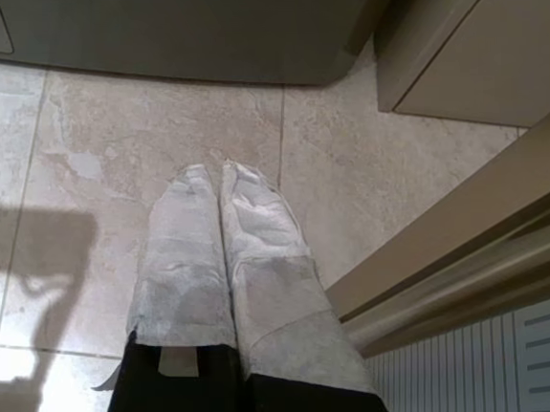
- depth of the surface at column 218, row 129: 79.7 centimeters
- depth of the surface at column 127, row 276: 71.7 centimeters
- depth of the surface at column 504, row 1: 64.0 centimeters
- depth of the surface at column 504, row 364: 33.6 centimeters
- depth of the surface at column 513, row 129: 87.3 centimeters
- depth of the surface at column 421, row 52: 73.6 centimeters
